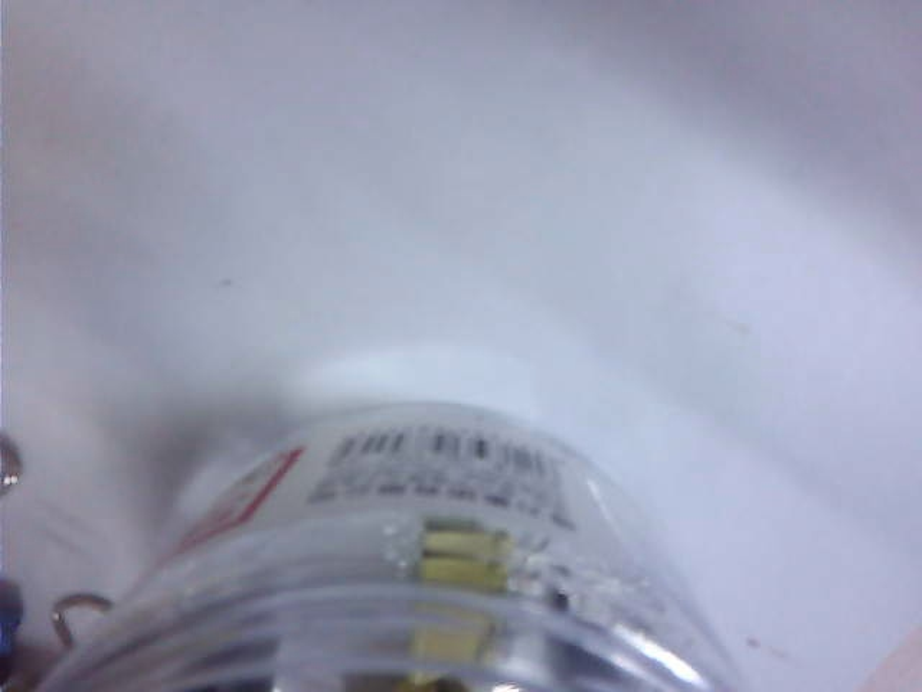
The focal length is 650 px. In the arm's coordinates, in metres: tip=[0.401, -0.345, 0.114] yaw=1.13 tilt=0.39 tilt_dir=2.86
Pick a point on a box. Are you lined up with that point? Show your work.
Box: at (431, 577)
Going straight down, the gripper lands at: (433, 532)
Offset right in the picture ≈ 0.006 m
Offset up in the picture ≈ 0.013 m, after correcting for the viewing angle (in raw pixels, the point is below the landing spot)
Picture right, in the arm's axes = (cos(yaw), sin(yaw)) = (cos(1.13), sin(1.13)) = (0.427, 0.904)
Picture up, in the arm's axes = (-sin(yaw), cos(yaw)) = (-0.904, 0.427)
Move = offset right × picture right + offset up × picture up = 0.006 × (0.427, 0.904) + 0.013 × (-0.904, 0.427) = (-0.009, 0.011) m
New position = tip + move = (0.401, -0.345) + (-0.009, 0.011) = (0.392, -0.334) m
Distance to move = √((-0.009)² + 0.011²) = 0.014 m
Lined up (within 0.02 m)? 0.014 < 0.02, so yes
